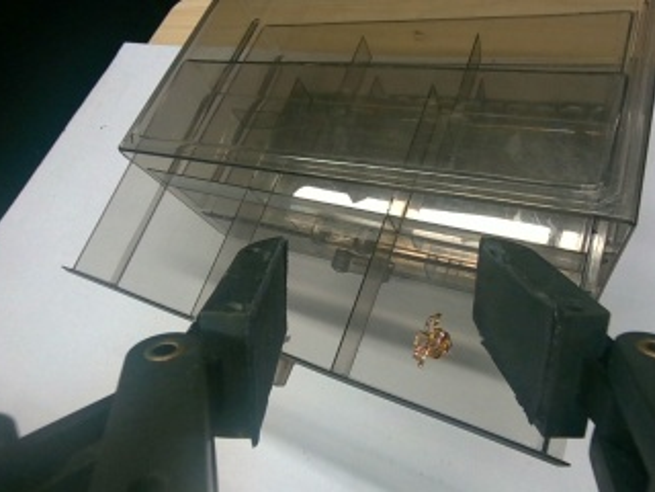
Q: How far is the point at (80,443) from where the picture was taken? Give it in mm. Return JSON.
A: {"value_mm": 63}
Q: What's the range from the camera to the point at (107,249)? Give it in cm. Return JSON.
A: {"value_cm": 22.9}
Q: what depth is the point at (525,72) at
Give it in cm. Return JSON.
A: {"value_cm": 16.9}
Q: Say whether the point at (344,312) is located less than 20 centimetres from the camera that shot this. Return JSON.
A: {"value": false}
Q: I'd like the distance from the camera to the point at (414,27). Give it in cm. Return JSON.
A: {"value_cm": 24.8}
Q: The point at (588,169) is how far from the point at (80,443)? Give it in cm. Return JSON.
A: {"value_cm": 14.9}
